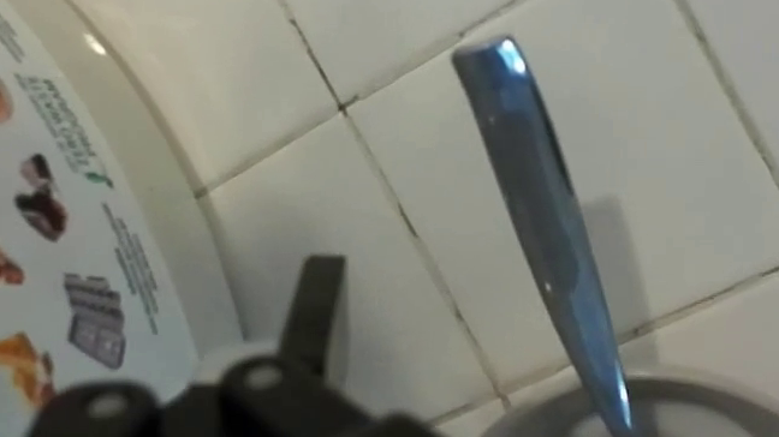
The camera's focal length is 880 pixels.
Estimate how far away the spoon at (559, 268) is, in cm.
20.3
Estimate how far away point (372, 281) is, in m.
0.308
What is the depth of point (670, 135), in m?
0.271
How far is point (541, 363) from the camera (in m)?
0.296
